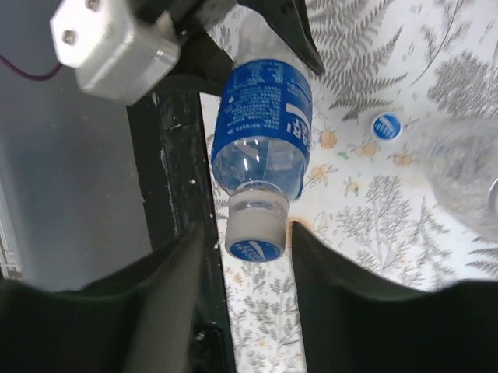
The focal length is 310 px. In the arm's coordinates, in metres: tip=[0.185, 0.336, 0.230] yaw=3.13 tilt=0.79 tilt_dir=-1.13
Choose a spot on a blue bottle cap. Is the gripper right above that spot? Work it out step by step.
Blue bottle cap: at (386, 126)
Spot straight below the gripper: (246, 229)
Gap right in the image: about 0.059 m
Gap up in the image: about 0.054 m
Image right, in the arm's axes = (cos(yaw), sin(yaw)) = (cos(3.13), sin(3.13)) = (-1.000, 0.012)
Image up, in the arm's axes = (-sin(yaw), cos(yaw)) = (-0.012, -1.000)
Move = gap right * image right + gap up * image up = 0.059 * (-1.000, 0.012) + 0.054 * (-0.012, -1.000) = (-0.060, -0.053) m
Target = tip + move = (0.185, 0.336) + (-0.060, -0.053) = (0.125, 0.283) m
Distance to move = sqrt((-0.060)^2 + (-0.053)^2) = 0.080 m
Lined up (within 0.02 m)? 0.080 >= 0.02, so no
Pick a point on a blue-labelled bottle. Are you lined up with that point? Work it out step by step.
Blue-labelled bottle: at (260, 157)
Spot straight below the gripper: (246, 229)
Gap right in the image: about 0.001 m
Gap up in the image: about 0.034 m
Image right, in the arm's axes = (cos(yaw), sin(yaw)) = (cos(3.13), sin(3.13)) = (-1.000, 0.012)
Image up, in the arm's axes = (-sin(yaw), cos(yaw)) = (-0.012, -1.000)
Move = gap right * image right + gap up * image up = 0.001 * (-1.000, 0.012) + 0.034 * (-0.012, -1.000) = (-0.001, -0.034) m
Target = tip + move = (0.185, 0.336) + (-0.001, -0.034) = (0.184, 0.302) m
Distance to move = sqrt((-0.001)^2 + (-0.034)^2) = 0.034 m
Lined up (within 0.02 m)? 0.034 >= 0.02, so no
